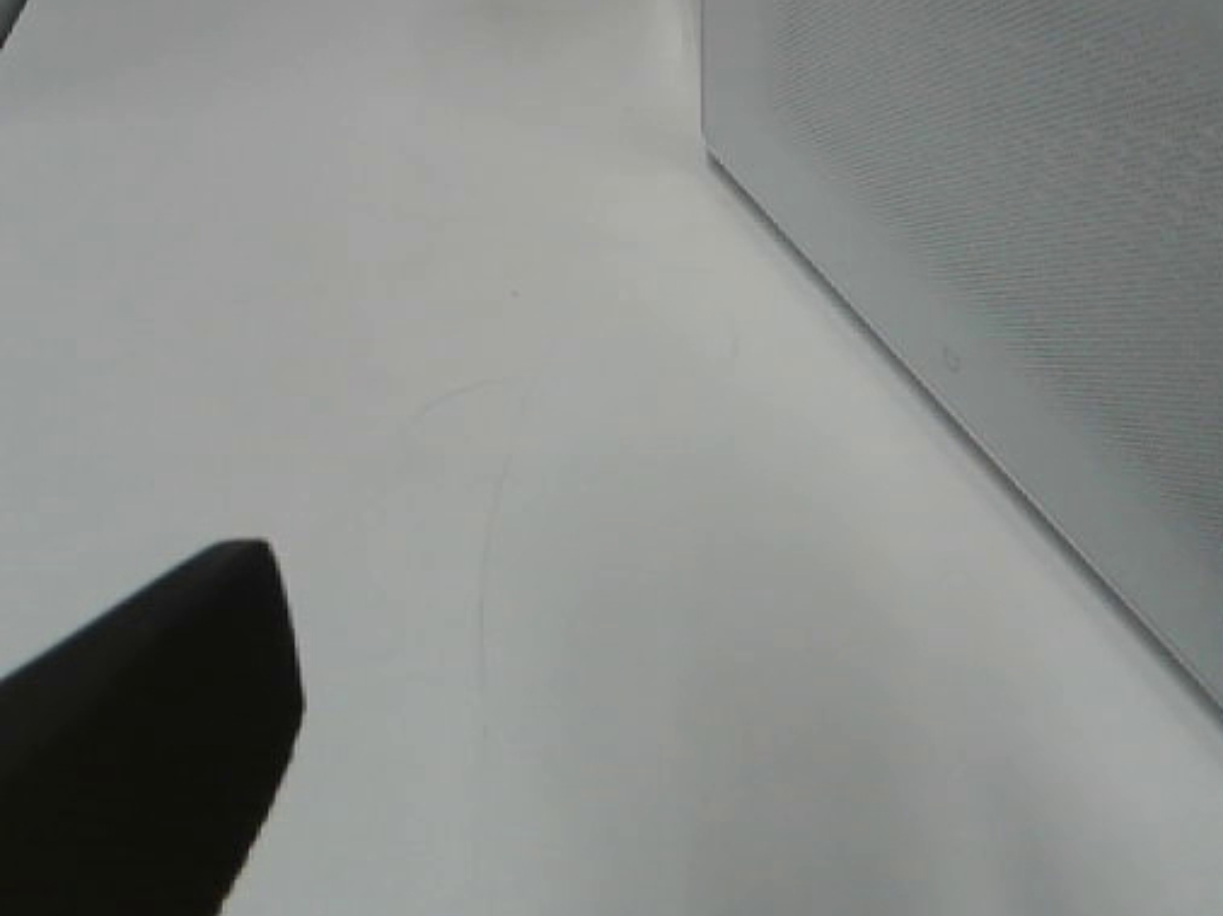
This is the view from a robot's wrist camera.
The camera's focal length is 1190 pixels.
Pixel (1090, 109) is 16.6 centimetres above the table.
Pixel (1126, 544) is 2.7 centimetres above the table.
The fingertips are 25.5 centimetres off the table.
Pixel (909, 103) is 12.2 centimetres above the table.
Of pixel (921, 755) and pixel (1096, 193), pixel (921, 755) is lower.
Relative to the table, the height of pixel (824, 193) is 5.0 centimetres.
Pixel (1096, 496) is 3.6 centimetres above the table.
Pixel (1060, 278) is 10.8 centimetres above the table.
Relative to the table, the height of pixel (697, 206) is 0.0 centimetres.
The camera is 36.6 centimetres above the table.
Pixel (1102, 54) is 18.3 centimetres above the table.
